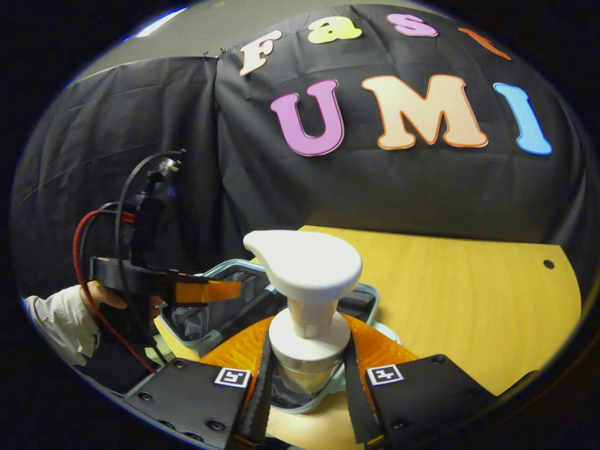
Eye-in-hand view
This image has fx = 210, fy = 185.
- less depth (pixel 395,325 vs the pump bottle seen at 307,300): pump bottle seen at 307,300
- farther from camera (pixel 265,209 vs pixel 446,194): pixel 265,209
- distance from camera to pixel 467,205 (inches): 18.8
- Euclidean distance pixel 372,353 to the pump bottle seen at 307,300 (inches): 2.3
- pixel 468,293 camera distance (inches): 12.7
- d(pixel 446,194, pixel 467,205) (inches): 3.4
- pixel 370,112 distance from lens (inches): 20.5
